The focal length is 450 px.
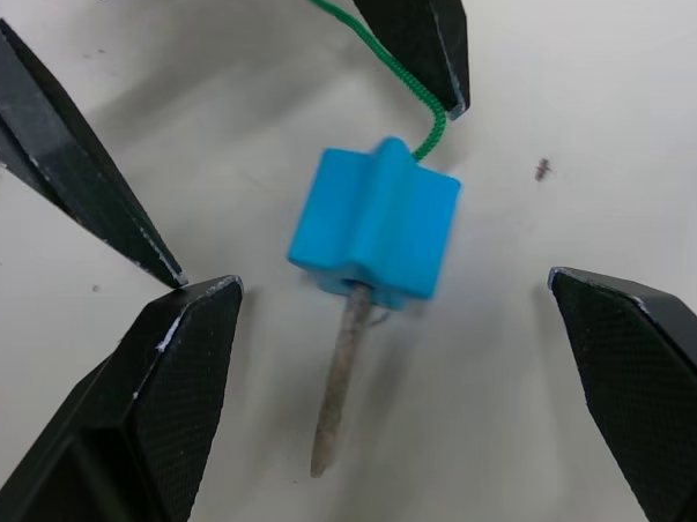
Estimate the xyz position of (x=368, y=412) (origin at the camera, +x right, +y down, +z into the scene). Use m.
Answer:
(0.004, 0.033, 0.100)

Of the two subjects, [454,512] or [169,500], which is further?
[454,512]

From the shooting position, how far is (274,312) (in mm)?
109

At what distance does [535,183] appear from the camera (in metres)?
0.119

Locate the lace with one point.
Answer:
[383, 59]

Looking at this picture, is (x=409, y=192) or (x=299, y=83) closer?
(x=409, y=192)

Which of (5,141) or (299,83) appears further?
(299,83)

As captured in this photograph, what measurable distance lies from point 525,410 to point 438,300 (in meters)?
0.031

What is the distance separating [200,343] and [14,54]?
2.19 inches

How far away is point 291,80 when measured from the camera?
13.6cm

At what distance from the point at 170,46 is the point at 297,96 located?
1.76 inches

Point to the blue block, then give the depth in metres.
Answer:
[376, 235], 0.090 metres

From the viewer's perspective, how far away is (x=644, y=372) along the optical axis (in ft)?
0.229

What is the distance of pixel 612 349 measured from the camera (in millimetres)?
79

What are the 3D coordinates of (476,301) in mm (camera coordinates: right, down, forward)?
(31, 10, 109)

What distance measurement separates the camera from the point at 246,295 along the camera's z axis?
0.111 m

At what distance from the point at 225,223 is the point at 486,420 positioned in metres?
0.080

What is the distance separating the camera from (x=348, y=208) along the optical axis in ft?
0.312

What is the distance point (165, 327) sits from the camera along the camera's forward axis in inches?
2.75
